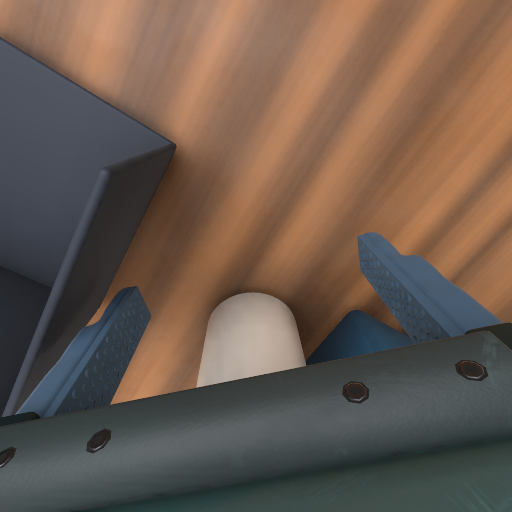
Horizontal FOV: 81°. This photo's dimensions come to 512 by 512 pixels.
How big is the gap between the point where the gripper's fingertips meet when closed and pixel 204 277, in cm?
7.0

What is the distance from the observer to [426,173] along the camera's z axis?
0.188 metres

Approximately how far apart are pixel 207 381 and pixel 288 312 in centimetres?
7.9

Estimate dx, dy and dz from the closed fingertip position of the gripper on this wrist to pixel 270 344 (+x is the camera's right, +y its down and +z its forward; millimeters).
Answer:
(12, 39, 16)

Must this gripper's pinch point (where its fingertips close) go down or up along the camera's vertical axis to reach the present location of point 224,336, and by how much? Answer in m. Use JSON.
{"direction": "down", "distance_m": 0.037}

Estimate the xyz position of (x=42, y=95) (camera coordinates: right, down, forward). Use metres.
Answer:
(-0.111, -0.083, 0.156)

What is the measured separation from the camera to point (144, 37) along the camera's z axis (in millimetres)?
154

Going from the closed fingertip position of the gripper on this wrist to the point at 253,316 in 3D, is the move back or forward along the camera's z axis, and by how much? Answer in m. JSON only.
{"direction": "forward", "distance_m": 0.037}

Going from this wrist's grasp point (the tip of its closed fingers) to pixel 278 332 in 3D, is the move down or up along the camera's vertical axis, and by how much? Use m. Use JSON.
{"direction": "down", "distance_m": 0.035}

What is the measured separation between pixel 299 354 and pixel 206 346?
5.8 centimetres

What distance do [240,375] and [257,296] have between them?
7.1 cm

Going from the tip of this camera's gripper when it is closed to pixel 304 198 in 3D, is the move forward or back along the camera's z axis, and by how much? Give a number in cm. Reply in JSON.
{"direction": "forward", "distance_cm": 4.0}

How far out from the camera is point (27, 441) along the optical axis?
63 millimetres

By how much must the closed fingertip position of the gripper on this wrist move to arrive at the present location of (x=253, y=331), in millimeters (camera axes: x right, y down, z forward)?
(2, 33, 24)

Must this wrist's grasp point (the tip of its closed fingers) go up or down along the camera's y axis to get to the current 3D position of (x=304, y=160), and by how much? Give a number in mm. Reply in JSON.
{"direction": "up", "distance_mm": 69}

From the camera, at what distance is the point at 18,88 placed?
0.506 feet

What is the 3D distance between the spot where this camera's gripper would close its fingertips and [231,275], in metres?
0.063

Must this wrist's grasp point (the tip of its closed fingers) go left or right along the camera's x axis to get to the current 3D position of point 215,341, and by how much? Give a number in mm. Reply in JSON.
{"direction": "left", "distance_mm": 21}

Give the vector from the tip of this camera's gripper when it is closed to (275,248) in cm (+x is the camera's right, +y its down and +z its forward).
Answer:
(1.7, -1.6, 5.4)

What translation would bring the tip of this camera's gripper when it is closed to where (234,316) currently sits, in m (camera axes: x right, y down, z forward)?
(-0.010, 0.028, 0.041)
